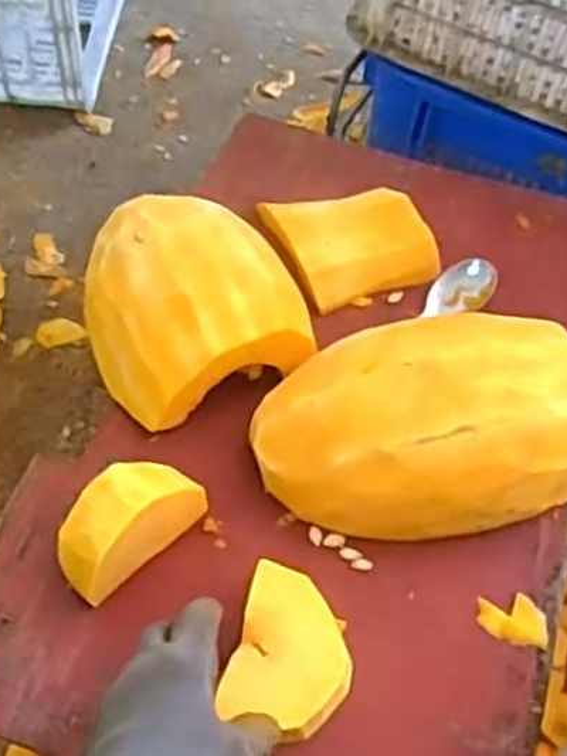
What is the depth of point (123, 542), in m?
0.515
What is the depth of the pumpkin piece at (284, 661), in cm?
49.8
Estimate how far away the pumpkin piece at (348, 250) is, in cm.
67.9
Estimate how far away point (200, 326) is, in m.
0.592
